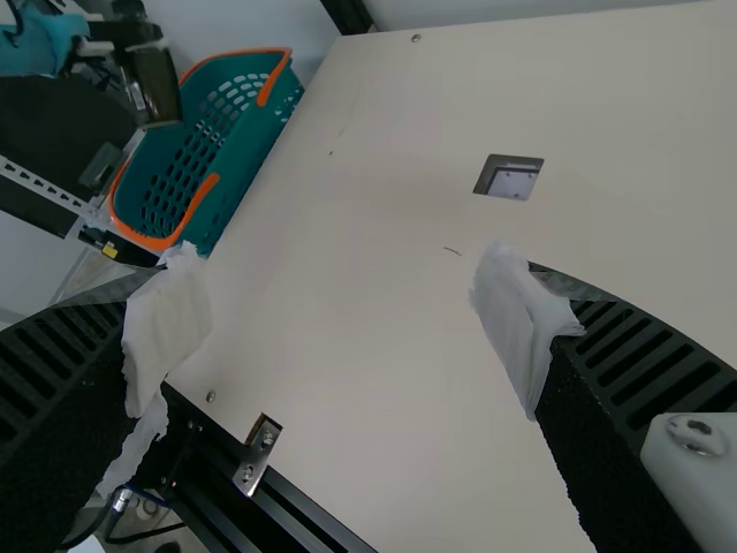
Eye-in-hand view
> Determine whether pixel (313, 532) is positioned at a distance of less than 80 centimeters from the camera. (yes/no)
yes
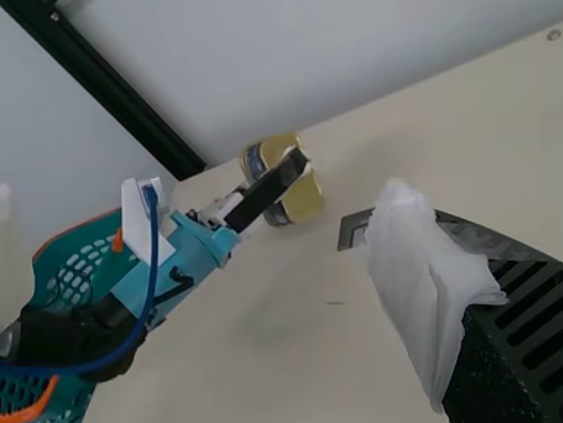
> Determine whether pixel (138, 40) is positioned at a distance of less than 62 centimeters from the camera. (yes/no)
no
